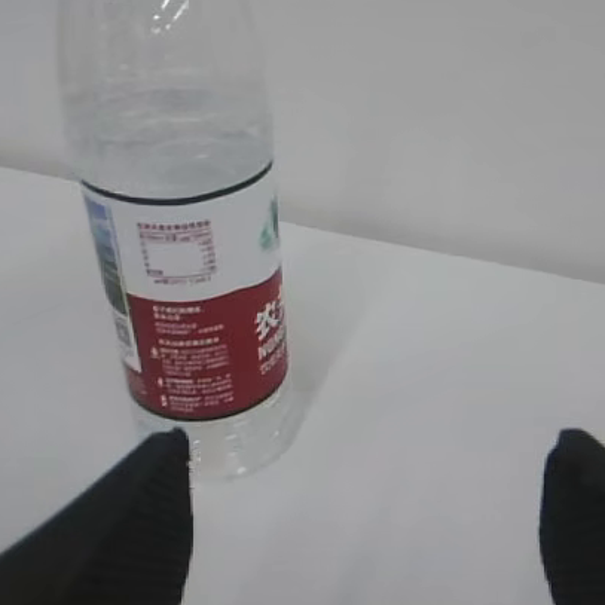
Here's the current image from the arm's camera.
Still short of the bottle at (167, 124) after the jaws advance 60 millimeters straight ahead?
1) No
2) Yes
2) Yes
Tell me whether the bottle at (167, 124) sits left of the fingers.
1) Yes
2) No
1) Yes
